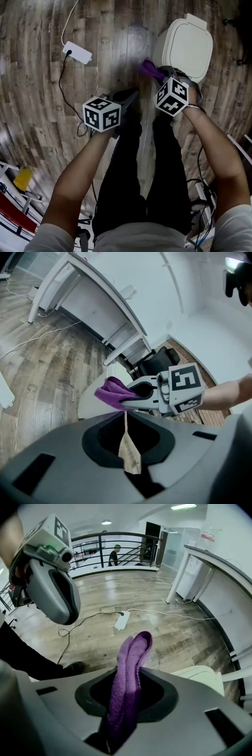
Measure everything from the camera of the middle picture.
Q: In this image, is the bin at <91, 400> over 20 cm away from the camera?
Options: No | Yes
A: Yes
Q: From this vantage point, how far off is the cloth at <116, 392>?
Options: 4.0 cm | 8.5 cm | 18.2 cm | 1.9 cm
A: 18.2 cm
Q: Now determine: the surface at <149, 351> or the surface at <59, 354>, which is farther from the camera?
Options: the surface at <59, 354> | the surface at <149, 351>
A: the surface at <149, 351>
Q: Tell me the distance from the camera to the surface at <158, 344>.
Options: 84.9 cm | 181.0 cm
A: 181.0 cm
